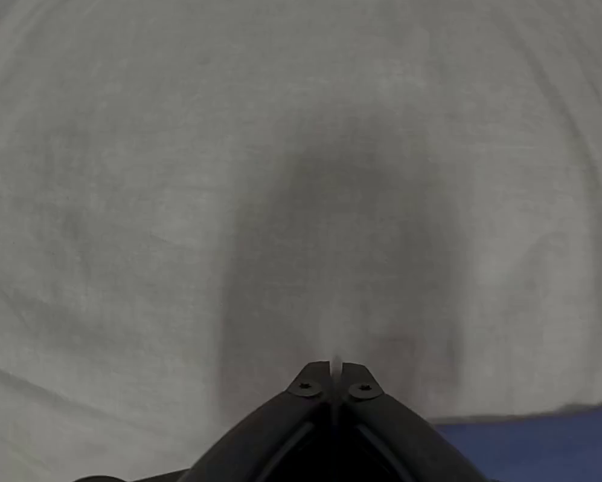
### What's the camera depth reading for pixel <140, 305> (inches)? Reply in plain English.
Approximately 5.1 inches.

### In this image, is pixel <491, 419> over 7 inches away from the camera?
no

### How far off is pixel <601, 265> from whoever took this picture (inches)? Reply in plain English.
Looks like 4.3 inches.

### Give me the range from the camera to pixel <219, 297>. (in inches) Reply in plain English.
It's roughly 5.0 inches from the lens.

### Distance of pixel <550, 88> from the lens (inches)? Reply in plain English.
5.8 inches.

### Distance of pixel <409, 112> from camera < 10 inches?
yes

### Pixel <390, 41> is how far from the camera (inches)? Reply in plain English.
Around 6.7 inches.

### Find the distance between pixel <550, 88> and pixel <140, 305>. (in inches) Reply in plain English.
It's about 9.3 inches.

